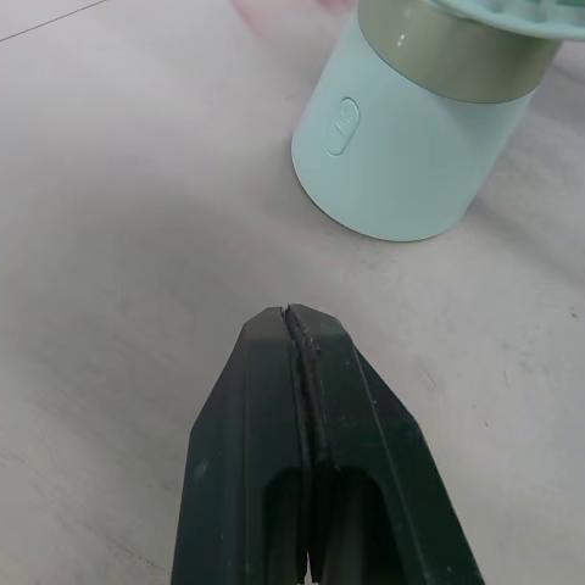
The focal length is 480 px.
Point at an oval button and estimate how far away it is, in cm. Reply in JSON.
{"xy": [344, 122], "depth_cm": 16.9}
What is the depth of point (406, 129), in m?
0.157
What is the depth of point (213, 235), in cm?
17.9
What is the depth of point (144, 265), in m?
0.166
